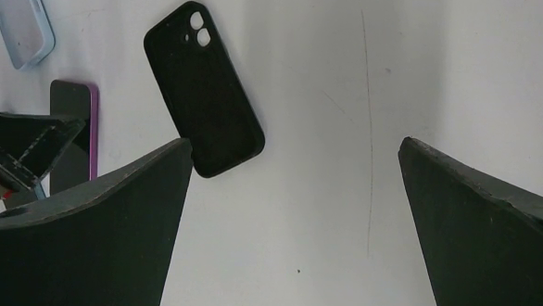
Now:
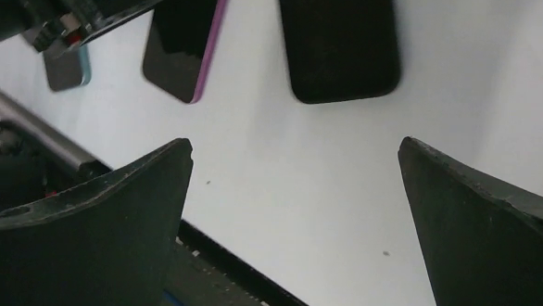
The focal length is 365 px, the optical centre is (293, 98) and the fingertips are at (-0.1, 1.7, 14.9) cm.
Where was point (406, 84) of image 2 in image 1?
[269, 143]
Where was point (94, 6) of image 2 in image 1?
[30, 171]
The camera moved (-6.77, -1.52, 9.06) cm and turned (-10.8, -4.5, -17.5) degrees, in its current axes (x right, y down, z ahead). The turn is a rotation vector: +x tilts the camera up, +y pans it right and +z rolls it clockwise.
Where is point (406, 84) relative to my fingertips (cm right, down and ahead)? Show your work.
Match in image 1: (269, 143)
Lens distortion: small
Without the rotation = (269, 143) rotated by (10.8, 4.5, 17.5) degrees = (295, 70)
Disparity in x = 295 - 406 = -111 px
Pixels from centre = 295 - 293 = 2 px
Depth = (focal length × move right - pixels from centre × move ahead) / disparity = (365 × (-6.77) - 2 × 9.06) / (-111) = (-2471.05 - 18.12) / (-111) = -2489.17 / (-111) = 22.4 cm
Right of the camera = (x - centre x) × depth / focal length = (406 - 293) × 22.4 / 365 = 6.9 cm
Down from the camera = (y - centre y) × depth / focal length = (84 - 98) × 22.4 / 365 = -0.9 cm
Offset = (right, down, depth) - fingertips = (6.9, -0.9, 22.4) - (-0.1, 1.7, 14.9) = (7.0, -2.6, 7.5) cm
Between the fingers? no
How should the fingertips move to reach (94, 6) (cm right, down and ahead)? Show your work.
Match in image 1: (30, 171)
Lens distortion: too large to triangulate
Depth ≈ 21.9 cm
Right of the camera = (x - centre x) × depth / focal length = (94 - 293) × 21.9 / 365 = -11.9 cm
Down from the camera = (y - centre y) × depth / focal length = (6 - 98) × 21.9 / 365 = -5.5 cm
Offset = (right, down, depth) - fingertips = (-11.9, -5.5, 21.9) - (-0.1, 1.7, 14.9) = (-11.8, -7.2, 7.0) cm
Between the fingers? no
